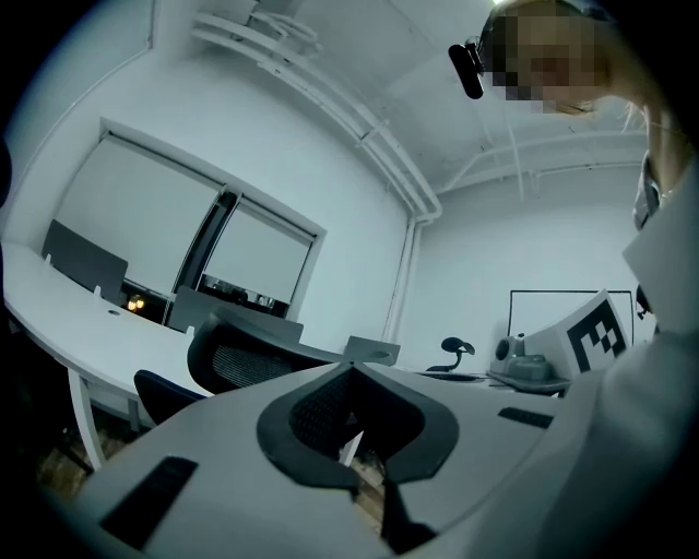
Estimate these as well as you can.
(1) Say whether the spot at x=447, y=163 is located less than 3 metres from the camera that shot this.
Solution: yes
(2) how far away is the spot at x=474, y=258 from the spot at x=406, y=352
Solution: about 1.36 metres
(3) Compare the depth of the spot at x=428, y=228 and the spot at x=363, y=221. Which is farther?
Solution: the spot at x=428, y=228
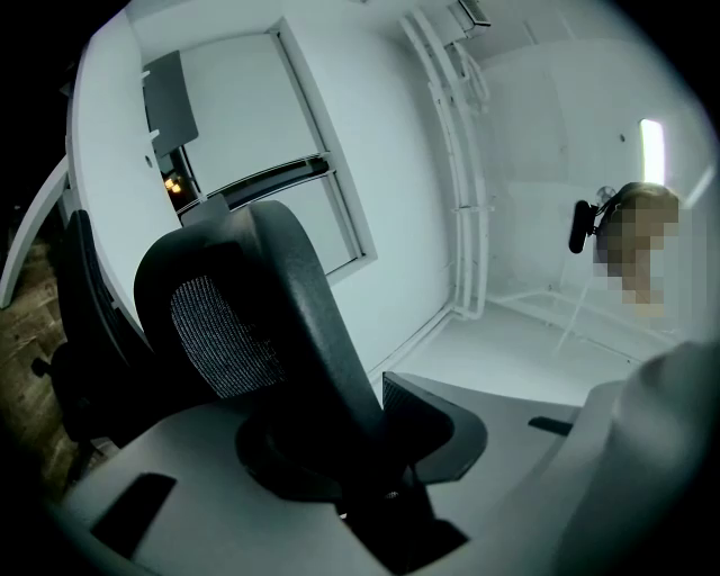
(4) Say whether the spot at x=353, y=160 is located less than 0.4 metres from the camera that shot this.
Solution: no
(5) how far away is the spot at x=344, y=285 from the spot at x=353, y=160
Solution: about 0.86 metres
(6) Compare the depth of the spot at x=471, y=323 and the spot at x=387, y=321. Which is farther?
Solution: the spot at x=471, y=323
